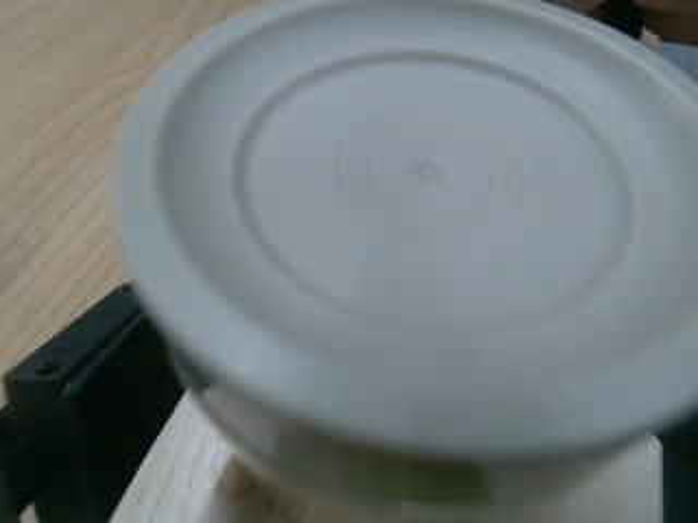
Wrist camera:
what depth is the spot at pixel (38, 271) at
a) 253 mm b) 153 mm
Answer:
b
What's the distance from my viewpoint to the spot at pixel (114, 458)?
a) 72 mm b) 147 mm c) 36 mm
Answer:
a
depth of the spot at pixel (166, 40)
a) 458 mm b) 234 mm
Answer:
b
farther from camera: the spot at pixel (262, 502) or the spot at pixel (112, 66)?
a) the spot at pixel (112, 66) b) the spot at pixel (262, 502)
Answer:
a
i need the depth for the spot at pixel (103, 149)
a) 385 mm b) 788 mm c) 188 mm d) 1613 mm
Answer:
c
